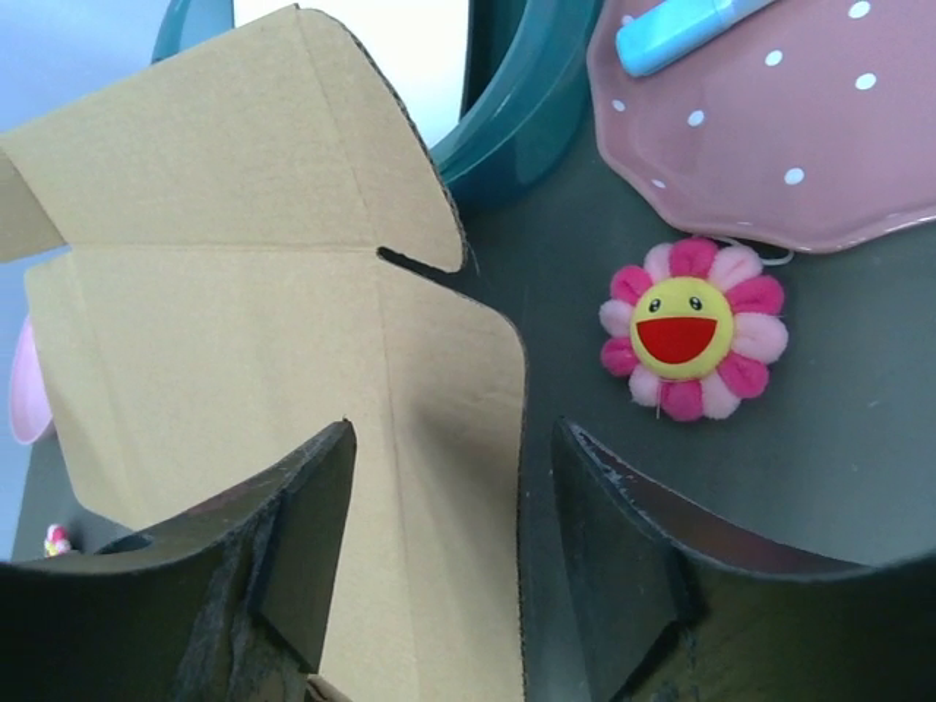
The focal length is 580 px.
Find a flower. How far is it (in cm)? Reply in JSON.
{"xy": [696, 332], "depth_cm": 21.4}
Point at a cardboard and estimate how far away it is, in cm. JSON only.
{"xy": [223, 313], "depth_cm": 22.3}
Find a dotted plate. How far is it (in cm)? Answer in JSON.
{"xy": [787, 135], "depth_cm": 21.5}
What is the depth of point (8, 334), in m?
0.72
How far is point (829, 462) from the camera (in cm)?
19.6
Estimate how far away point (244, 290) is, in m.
0.21
